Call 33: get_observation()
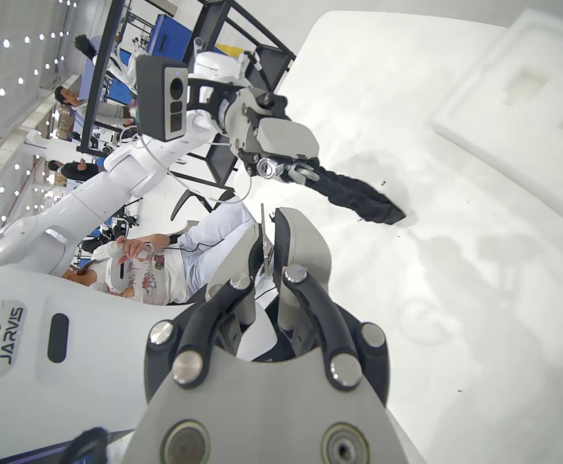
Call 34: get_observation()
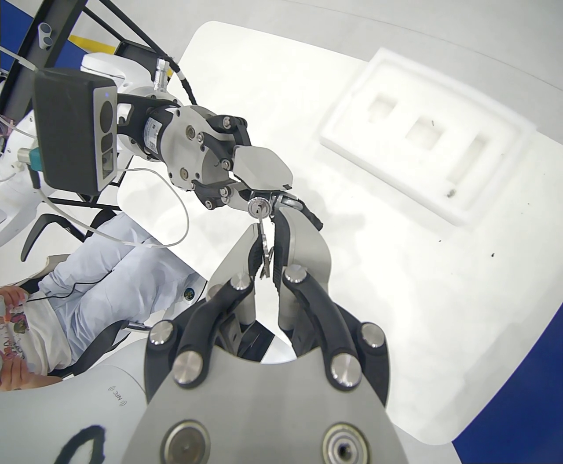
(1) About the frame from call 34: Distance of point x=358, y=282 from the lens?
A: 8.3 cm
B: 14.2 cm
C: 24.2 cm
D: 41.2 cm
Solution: D: 41.2 cm
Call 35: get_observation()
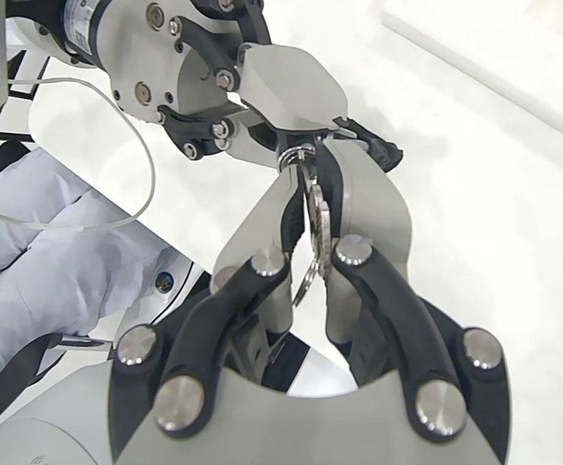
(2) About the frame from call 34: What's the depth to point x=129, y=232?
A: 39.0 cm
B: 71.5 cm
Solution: B: 71.5 cm
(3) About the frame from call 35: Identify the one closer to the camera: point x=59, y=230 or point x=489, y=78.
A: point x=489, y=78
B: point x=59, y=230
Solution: A: point x=489, y=78
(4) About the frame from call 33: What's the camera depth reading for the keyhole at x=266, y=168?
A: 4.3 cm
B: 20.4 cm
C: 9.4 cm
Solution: B: 20.4 cm
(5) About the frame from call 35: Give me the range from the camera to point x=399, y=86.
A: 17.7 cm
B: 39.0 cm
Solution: B: 39.0 cm
